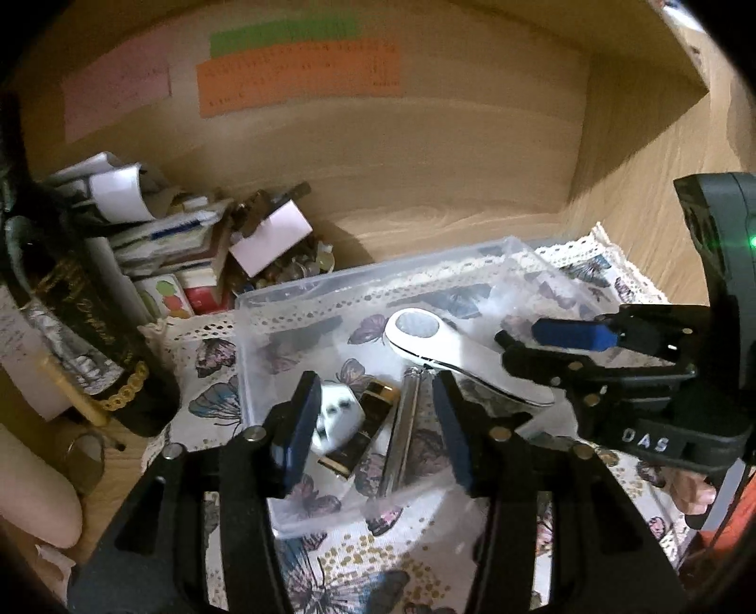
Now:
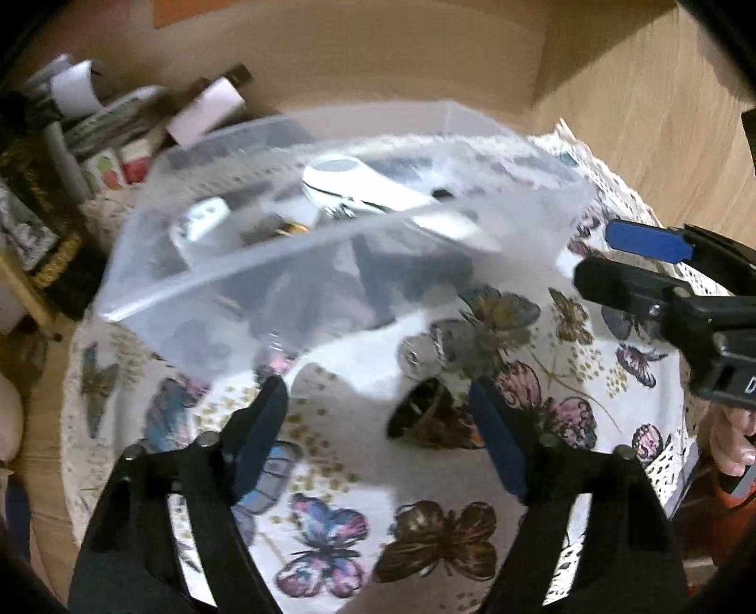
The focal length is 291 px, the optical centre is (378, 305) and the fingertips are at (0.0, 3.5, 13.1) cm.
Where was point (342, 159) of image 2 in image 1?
[423, 317]
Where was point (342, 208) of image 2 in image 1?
[425, 369]
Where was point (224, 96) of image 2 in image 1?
[291, 222]
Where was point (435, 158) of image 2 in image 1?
[491, 285]
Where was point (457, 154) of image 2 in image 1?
[509, 277]
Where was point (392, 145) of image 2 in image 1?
[451, 270]
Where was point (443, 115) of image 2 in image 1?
[503, 247]
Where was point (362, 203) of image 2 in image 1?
[440, 363]
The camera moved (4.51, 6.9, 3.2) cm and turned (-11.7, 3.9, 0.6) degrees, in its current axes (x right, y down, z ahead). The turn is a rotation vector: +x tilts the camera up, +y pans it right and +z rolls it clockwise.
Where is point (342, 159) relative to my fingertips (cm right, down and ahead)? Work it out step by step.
In image 1: (423, 317)
Lens distortion: too large to triangulate
Estimated depth ≈ 19.8 cm
Right of the camera ≈ -2.7 cm
Down from the camera ≈ -11.0 cm
Offset = (right, down, depth) - fingertips = (-2.7, -11.0, 19.8) - (0.0, 3.5, 13.1) = (-2.7, -14.5, 6.7) cm
Between the fingers? no
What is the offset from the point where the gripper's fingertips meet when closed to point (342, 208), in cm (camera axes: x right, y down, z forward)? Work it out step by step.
In image 1: (425, 369)
Lens distortion: small
With the camera's turn undone = (425, 369) rotated by (11.7, -3.9, -0.6) degrees = (404, 308)
Parallax in y = 308 - 208 = 100 px
Pixels from centre = 308 - 305 = 3 px
Depth = (focal length × move down - pixels from centre × move ahead) / parallax = (291 × 6.9 - 3 × 3.2) / 100 = (2007.9 - 9.6) / 100 = 1998.3 / 100 = 20.0 cm
Right of the camera ≈ -2.6 cm
Down from the camera ≈ -6.9 cm
Offset = (right, down, depth) - fingertips = (-2.6, -6.9, 20.0) - (0.0, 3.5, 13.1) = (-2.6, -10.4, 6.9) cm
Between the fingers? no
